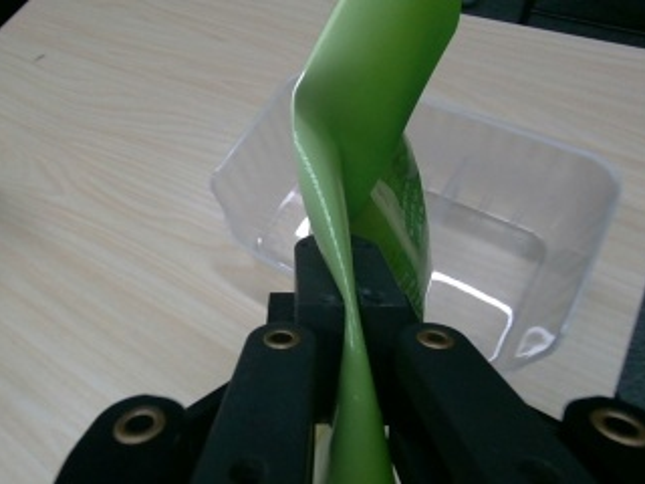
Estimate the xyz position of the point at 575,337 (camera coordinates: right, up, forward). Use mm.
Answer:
(178, -68, 320)

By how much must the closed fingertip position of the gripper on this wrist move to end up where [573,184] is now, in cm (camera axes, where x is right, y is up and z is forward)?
(16.6, 4.5, 19.0)

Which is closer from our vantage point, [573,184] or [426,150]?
[573,184]

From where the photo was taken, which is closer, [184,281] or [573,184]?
[573,184]

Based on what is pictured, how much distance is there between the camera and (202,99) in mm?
471

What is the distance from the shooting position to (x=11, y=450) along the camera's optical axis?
33.3 centimetres

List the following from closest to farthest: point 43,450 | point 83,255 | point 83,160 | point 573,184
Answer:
1. point 573,184
2. point 43,450
3. point 83,255
4. point 83,160

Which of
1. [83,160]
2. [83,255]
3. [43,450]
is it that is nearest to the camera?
[43,450]

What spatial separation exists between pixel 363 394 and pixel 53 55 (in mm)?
648

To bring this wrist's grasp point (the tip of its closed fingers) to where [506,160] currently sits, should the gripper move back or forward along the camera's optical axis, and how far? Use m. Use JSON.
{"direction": "forward", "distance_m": 0.203}

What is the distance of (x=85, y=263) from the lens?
400mm

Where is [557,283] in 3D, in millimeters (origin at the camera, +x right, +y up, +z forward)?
(152, -27, 294)

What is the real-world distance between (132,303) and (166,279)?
0.036 meters

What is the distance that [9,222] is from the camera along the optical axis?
1.426 feet

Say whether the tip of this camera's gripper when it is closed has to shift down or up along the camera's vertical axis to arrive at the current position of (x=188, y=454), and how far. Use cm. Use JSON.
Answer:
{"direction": "down", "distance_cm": 2.2}

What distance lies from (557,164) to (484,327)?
0.124 metres

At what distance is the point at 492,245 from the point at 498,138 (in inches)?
3.62

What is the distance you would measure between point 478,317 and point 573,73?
0.257m

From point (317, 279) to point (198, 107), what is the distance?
42.9 cm

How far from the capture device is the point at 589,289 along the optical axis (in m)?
0.334

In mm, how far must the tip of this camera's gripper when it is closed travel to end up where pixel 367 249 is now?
12

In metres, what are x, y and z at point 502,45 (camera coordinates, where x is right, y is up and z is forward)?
(0.179, 0.196, 0.446)

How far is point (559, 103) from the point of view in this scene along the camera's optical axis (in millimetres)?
408

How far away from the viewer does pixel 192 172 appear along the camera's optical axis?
1.409 feet

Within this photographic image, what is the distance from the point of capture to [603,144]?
0.384 metres

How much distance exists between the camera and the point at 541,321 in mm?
285

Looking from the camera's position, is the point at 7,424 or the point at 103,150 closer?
the point at 7,424
